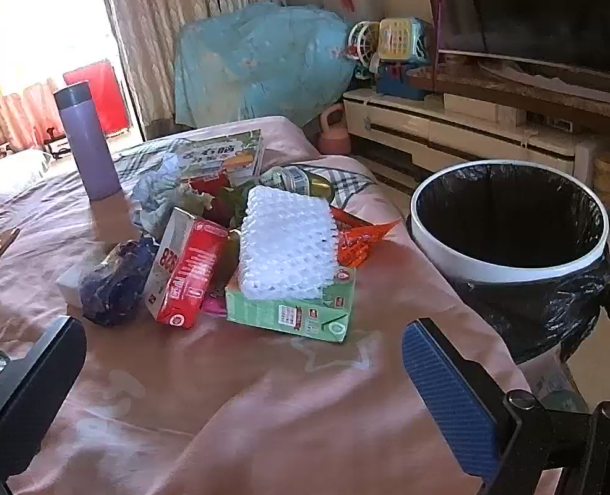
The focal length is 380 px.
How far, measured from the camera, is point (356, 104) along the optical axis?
164.4 centimetres

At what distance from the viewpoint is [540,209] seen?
37.7 centimetres

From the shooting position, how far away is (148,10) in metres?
1.92

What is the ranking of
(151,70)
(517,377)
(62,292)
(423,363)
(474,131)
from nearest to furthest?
1. (423,363)
2. (517,377)
3. (62,292)
4. (474,131)
5. (151,70)

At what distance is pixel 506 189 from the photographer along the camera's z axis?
396 mm

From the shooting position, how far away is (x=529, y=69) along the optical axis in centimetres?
103.9

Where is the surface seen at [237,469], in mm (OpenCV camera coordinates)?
(-32, 123, 183)

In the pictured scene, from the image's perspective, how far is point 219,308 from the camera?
0.29 m

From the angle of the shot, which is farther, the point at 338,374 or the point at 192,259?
the point at 192,259

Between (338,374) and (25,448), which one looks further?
(338,374)

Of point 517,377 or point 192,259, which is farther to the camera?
point 192,259

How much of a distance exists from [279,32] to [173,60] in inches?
33.49

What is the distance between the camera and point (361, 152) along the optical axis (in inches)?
71.01

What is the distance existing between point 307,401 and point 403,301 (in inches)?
4.14

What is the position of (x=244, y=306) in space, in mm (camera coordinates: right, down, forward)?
(-39, 40, 250)

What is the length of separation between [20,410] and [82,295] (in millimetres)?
265

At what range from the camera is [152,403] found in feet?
0.74

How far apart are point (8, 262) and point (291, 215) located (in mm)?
446

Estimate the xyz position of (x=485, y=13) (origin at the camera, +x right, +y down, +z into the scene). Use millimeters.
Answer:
(697, -807, 1081)

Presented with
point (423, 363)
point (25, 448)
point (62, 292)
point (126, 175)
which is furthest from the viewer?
point (126, 175)

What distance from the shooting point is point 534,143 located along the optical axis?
944 millimetres

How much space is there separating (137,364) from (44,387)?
8.07 inches

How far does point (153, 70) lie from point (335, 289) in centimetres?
240.1
